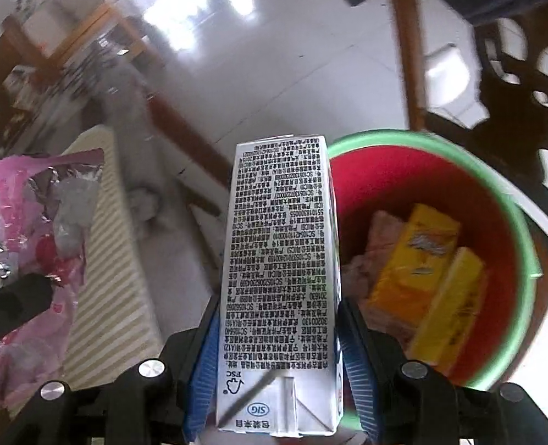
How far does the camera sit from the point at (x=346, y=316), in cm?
10.1 cm.
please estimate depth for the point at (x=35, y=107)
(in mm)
610 mm.
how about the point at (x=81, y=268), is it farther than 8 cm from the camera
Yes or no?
Yes.
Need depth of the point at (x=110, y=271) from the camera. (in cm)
26.1 cm.
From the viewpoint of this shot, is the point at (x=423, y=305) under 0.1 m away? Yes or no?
No.
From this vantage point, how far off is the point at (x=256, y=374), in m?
0.096 m.
